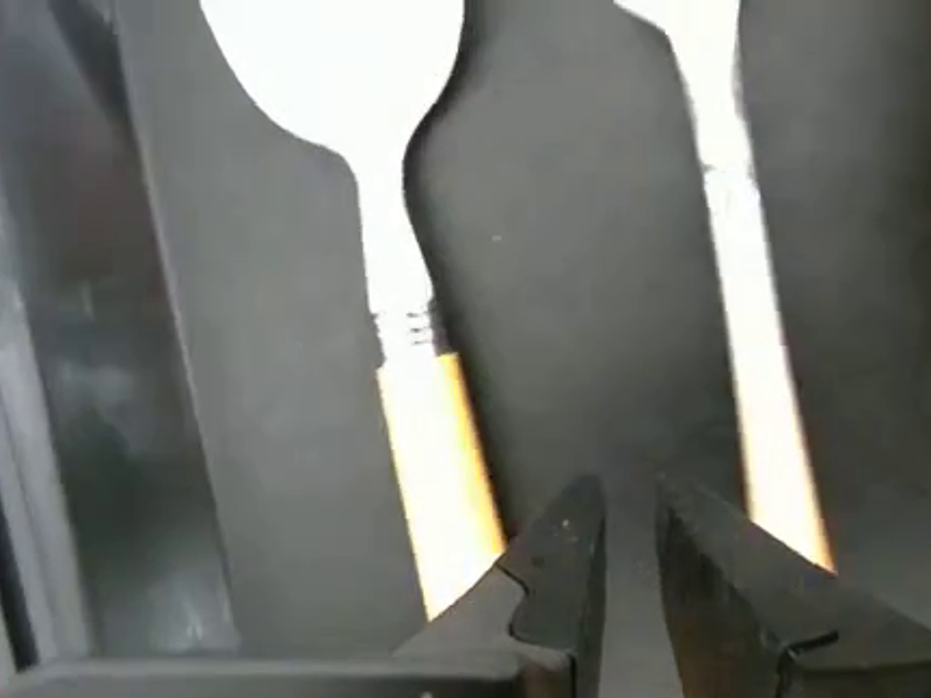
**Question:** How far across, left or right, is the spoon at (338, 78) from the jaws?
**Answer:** left: 50 mm

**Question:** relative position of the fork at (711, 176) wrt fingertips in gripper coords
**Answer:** right: 13 mm, up: 50 mm and forward: 20 mm

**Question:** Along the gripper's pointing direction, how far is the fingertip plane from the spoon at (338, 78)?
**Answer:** 36 mm

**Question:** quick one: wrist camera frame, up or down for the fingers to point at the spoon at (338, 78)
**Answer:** up

